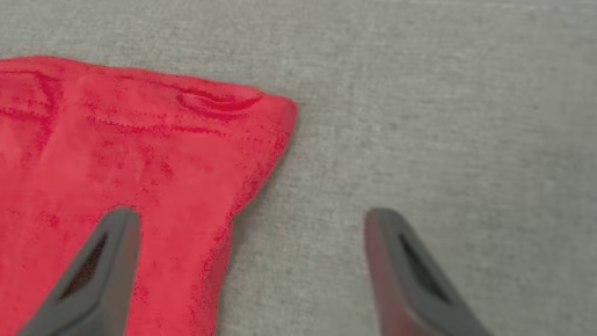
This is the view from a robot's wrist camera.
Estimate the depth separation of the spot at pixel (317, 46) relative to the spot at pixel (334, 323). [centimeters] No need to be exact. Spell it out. four centimetres
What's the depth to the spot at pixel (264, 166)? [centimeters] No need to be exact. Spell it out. twenty centimetres
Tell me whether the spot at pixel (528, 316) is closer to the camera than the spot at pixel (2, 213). yes
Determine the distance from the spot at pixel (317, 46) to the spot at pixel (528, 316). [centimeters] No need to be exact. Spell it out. twelve centimetres
